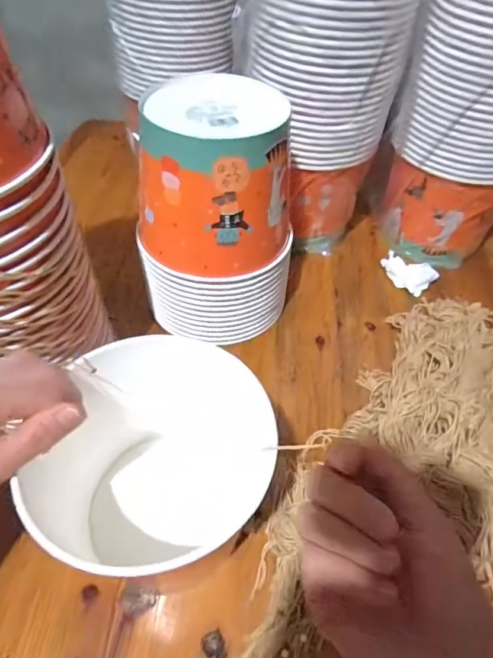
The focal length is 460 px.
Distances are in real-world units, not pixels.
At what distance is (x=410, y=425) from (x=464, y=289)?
10.90 inches

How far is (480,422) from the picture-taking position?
401mm

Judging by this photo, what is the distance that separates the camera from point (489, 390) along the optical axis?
443 millimetres

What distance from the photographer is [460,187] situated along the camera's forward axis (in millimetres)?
536

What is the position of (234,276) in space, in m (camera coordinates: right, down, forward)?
(-0.011, -0.052, 0.453)

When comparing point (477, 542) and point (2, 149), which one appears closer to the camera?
point (2, 149)

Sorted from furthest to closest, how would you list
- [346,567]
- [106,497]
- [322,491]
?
1. [106,497]
2. [322,491]
3. [346,567]

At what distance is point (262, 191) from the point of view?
40.4 cm

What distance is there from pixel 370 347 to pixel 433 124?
9.97 inches

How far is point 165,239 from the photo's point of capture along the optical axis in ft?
1.415

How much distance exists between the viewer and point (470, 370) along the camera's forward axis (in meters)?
0.454

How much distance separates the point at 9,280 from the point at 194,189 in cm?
16.1

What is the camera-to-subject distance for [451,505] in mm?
355

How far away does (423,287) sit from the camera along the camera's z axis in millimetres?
580

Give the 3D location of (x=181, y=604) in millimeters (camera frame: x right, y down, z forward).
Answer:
(-50, 213, 355)

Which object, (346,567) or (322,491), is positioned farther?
(322,491)

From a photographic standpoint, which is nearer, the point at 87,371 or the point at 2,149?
the point at 2,149

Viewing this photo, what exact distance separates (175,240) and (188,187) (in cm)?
5.7

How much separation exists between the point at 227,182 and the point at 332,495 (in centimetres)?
26.3

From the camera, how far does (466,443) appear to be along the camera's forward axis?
379mm

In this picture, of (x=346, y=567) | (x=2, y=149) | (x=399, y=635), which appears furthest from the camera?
(x=399, y=635)

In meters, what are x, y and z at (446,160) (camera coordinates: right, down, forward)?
(0.225, -0.189, 0.517)

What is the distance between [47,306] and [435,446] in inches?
13.01
